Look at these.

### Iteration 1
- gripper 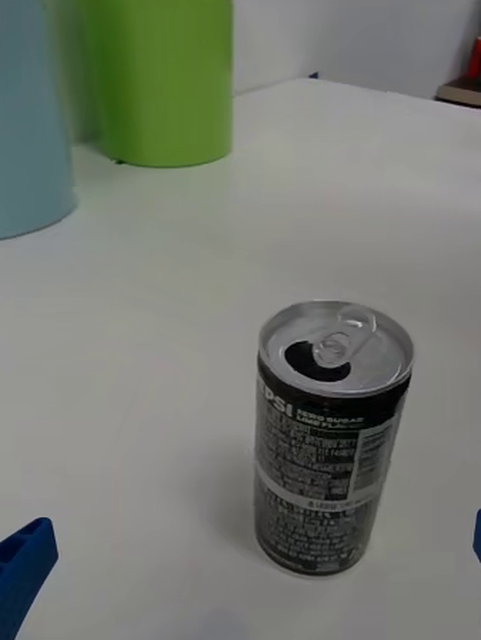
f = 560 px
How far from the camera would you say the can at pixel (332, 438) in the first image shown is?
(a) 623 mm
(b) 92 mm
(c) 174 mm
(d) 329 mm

c


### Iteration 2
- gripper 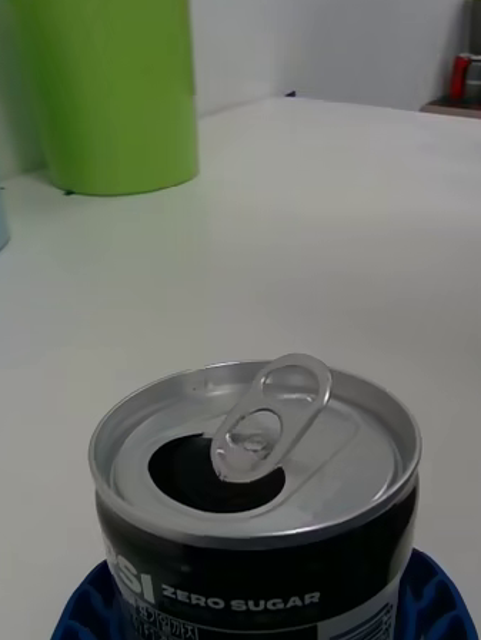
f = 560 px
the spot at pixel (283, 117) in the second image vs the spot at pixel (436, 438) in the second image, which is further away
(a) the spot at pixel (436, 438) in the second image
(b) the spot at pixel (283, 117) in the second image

b

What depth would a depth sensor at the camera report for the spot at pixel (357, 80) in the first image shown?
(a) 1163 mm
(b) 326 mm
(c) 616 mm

a


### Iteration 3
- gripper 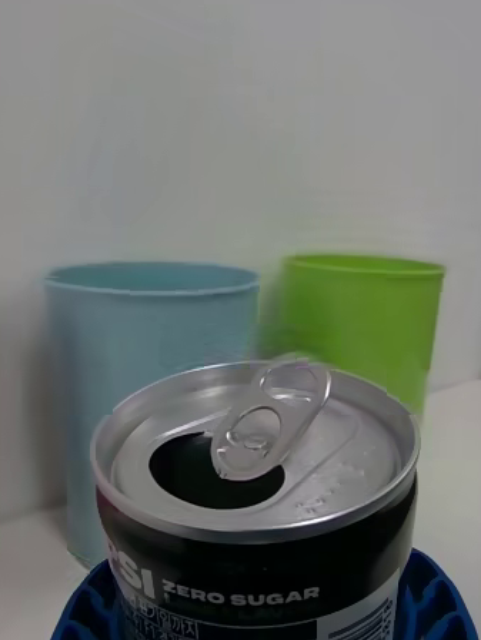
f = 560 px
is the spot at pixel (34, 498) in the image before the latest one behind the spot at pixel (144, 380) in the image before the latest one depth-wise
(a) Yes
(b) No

b

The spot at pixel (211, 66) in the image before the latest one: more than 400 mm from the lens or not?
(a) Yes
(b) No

a

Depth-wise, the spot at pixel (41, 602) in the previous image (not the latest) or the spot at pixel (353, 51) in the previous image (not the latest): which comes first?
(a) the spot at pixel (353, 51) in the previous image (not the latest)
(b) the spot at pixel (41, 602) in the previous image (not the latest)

b

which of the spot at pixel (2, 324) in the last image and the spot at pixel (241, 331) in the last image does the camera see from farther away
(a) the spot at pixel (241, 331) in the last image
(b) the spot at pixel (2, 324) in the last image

b

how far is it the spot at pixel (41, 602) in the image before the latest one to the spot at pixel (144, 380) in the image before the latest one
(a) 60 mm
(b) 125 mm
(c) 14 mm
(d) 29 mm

b

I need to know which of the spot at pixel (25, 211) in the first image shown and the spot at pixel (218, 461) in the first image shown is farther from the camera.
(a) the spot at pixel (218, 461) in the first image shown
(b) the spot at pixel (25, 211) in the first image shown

b

